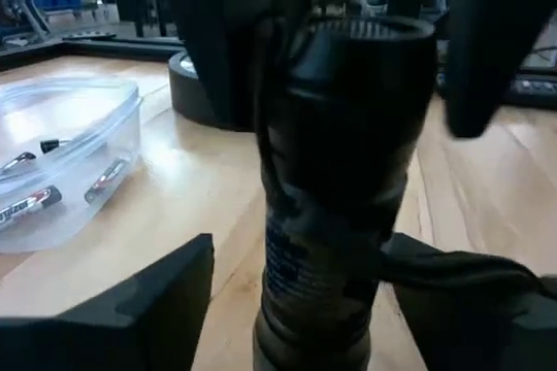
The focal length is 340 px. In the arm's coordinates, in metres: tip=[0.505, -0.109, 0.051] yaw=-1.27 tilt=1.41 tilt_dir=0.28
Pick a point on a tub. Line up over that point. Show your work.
Tub: at (63, 114)
Where the gripper would land: (289, 325)
Gap right in the image ≈ -0.202 m
Gap up in the image ≈ 0.217 m
Image right, in the arm's axes = (cos(yaw), sin(yaw)) = (cos(-1.27), sin(-1.27)) = (0.296, -0.955)
Image up, in the arm's axes = (-sin(yaw), cos(yaw)) = (0.955, 0.296)
Move = gap right · image right + gap up · image up = -0.202 · (0.296, -0.955) + 0.217 · (0.955, 0.296) = (0.147, 0.257) m
Target = tip + move = (0.505, -0.109) + (0.147, 0.257) = (0.652, 0.148) m
Length of the move = √(0.147² + 0.257²) = 0.296 m
Already lined up (within 0.02 m)? 0.296 ≥ 0.02, so no
